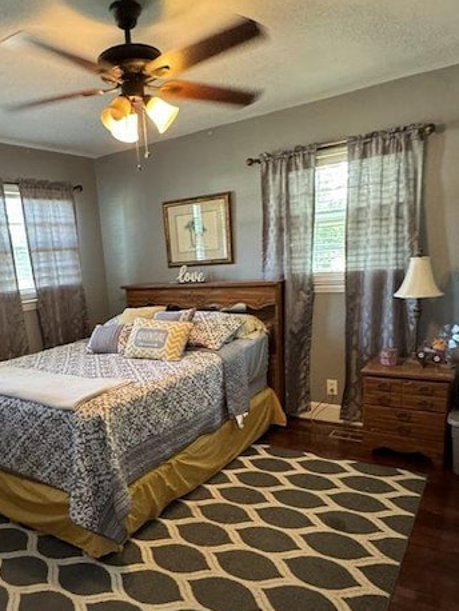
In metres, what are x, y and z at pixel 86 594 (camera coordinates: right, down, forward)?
(-0.66, 1.34, 1.81)

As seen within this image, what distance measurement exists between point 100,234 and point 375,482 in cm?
364

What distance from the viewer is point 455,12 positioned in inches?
102

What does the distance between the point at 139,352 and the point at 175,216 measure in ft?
5.50

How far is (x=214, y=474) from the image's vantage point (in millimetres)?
2907

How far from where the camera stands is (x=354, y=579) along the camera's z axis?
1957 mm

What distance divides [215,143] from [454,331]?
2.45 m

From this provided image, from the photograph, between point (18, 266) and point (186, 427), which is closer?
point (186, 427)

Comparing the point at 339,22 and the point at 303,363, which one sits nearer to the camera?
the point at 339,22

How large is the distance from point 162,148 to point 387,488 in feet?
11.4

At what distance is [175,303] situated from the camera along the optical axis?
13.7 feet

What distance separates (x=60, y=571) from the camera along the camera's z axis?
196 centimetres

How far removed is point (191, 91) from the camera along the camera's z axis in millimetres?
2180

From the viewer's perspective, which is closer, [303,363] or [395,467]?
[395,467]

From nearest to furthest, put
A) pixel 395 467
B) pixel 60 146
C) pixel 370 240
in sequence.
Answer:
pixel 395 467 → pixel 370 240 → pixel 60 146

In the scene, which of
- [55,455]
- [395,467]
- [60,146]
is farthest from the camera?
[60,146]

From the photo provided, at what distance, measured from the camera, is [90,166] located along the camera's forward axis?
4.80 meters

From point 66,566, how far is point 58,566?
0.04 metres

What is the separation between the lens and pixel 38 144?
4124mm

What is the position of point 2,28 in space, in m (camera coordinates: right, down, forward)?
(-1.07, -1.25, 2.13)

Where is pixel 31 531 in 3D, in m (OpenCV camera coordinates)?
(-1.15, 1.31, 2.28)

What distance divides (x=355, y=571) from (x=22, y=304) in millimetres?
3332

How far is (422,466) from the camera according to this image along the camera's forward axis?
3048 millimetres
